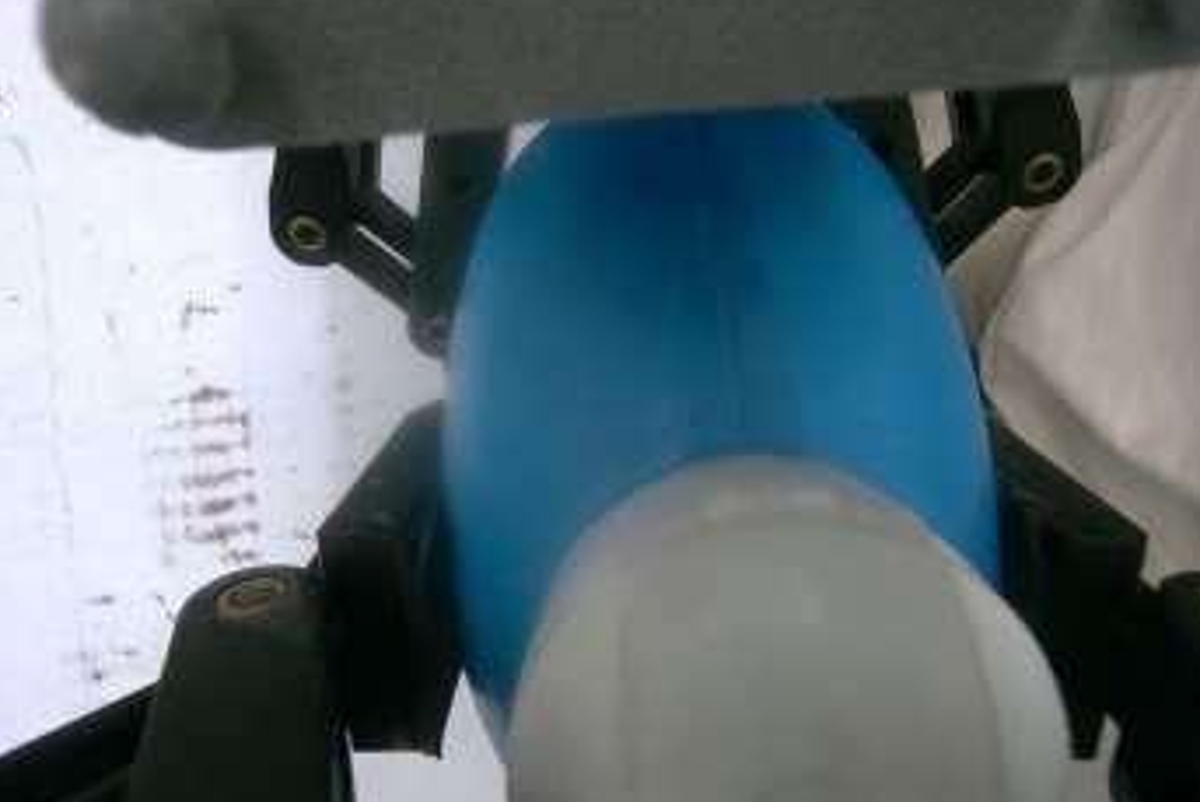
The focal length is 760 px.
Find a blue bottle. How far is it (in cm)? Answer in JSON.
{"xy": [718, 383], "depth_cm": 6.8}
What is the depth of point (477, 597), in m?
0.077
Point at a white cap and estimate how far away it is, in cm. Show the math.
Pixel: (785, 663)
Edges: (537, 639), (1033, 639)
Size in pixels = 1033 - 537 = 496 px
Physical size ≈ 3.8 cm
Distance = focal length * physical size / size in pixels = 760 * 3.8 / 496 = 5.8 cm
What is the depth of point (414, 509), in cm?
7.7
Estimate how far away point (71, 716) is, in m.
0.303
